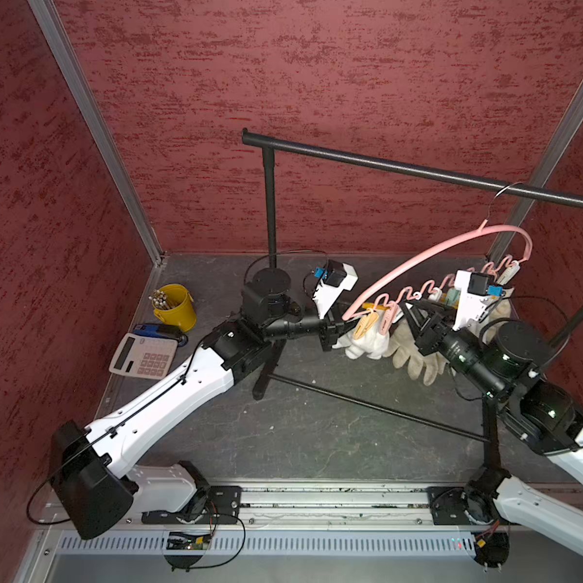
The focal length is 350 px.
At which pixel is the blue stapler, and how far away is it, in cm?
(170, 332), 97.5 cm
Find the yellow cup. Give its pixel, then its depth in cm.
(174, 305), 94.6 cm
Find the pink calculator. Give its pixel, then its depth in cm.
(150, 352), 96.3 cm
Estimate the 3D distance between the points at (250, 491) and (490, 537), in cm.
51.2
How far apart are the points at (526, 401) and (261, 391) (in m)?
0.606
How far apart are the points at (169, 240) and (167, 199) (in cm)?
17.2
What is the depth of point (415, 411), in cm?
89.0
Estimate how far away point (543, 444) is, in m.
0.458
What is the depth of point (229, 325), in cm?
54.5
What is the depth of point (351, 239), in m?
1.204
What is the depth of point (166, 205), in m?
1.109
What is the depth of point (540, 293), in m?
1.030
